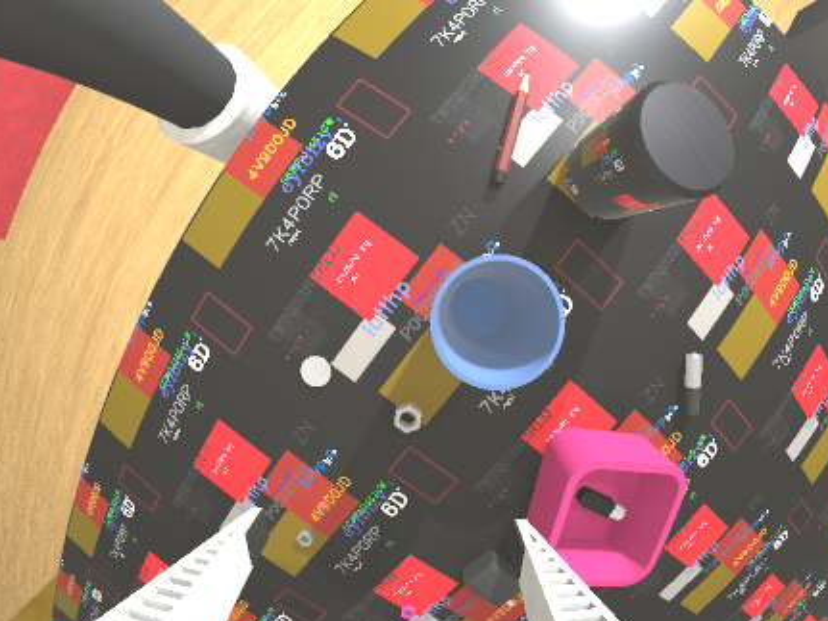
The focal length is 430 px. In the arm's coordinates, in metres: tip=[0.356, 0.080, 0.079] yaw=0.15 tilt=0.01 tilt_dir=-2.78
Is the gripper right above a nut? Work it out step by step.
Nut: pixel (408, 425)
Spot straight below the gripper: (407, 416)
Error right in the image: about 0.001 m
Error up in the image: about -0.005 m
Image right, in the arm's axes = (cos(yaw), sin(yaw)) = (cos(0.15), sin(0.15)) = (0.989, 0.149)
Image up, in the arm's axes = (-sin(yaw), cos(yaw)) = (-0.149, 0.989)
Move = error right * image right + error up * image up = 0.001 * (0.989, 0.149) + (-0.005) * (-0.149, 0.989) = (0.002, -0.005) m
Goal = tip + move = (0.356, 0.080) + (0.002, -0.005) = (0.358, 0.075) m
Distance to move = sqrt(0.002^2 + (-0.005)^2) = 0.005 m
Lined up (within 0.02 m)? 0.005 < 0.02, so yes
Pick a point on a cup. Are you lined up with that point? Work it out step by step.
Cup: pixel (498, 322)
Spot straight below the gripper: (407, 416)
Error right in the image: about 0.065 m
Error up in the image: about 0.075 m
Image right, in the arm's axes = (cos(yaw), sin(yaw)) = (cos(0.15), sin(0.15)) = (0.989, 0.149)
Image up, in the arm's axes = (-sin(yaw), cos(yaw)) = (-0.149, 0.989)
Move = error right * image right + error up * image up = 0.065 * (0.989, 0.149) + 0.075 * (-0.149, 0.989) = (0.053, 0.084) m
Goal = tip + move = (0.356, 0.080) + (0.053, 0.084) = (0.409, 0.164) m
Distance to move = sqrt(0.053^2 + 0.084^2) = 0.099 m
Lined up (within 0.02 m)? 0.099 >= 0.02, so no
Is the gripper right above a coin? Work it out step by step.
Coin: pixel (316, 372)
Spot straight below the gripper: (407, 416)
Error right in the image: about -0.070 m
Error up in the image: about 0.034 m
Image right, in the arm's axes = (cos(yaw), sin(yaw)) = (cos(0.15), sin(0.15)) = (0.989, 0.149)
Image up, in the arm's axes = (-sin(yaw), cos(yaw)) = (-0.149, 0.989)
Move = error right * image right + error up * image up = -0.070 * (0.989, 0.149) + 0.034 * (-0.149, 0.989) = (-0.074, 0.023) m
Goal = tip + move = (0.356, 0.080) + (-0.074, 0.023) = (0.282, 0.103) m
Distance to move = sqrt((-0.074)^2 + 0.023^2) = 0.077 m
Lined up (within 0.02 m)? 0.077 >= 0.02, so no
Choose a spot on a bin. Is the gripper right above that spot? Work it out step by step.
Bin: pixel (590, 533)
Spot straight below the gripper: (407, 416)
Error right in the image: about 0.166 m
Error up in the image: about -0.109 m
Image right, in the arm's axes = (cos(yaw), sin(yaw)) = (cos(0.15), sin(0.15)) = (0.989, 0.149)
Image up, in the arm's axes = (-sin(yaw), cos(yaw)) = (-0.149, 0.989)
Move = error right * image right + error up * image up = 0.166 * (0.989, 0.149) + (-0.109) * (-0.149, 0.989) = (0.180, -0.083) m
Goal = tip + move = (0.356, 0.080) + (0.180, -0.083) = (0.536, -0.003) m
Distance to move = sqrt(0.180^2 + (-0.083)^2) = 0.198 m
Lined up (within 0.02 m)? 0.198 >= 0.02, so no
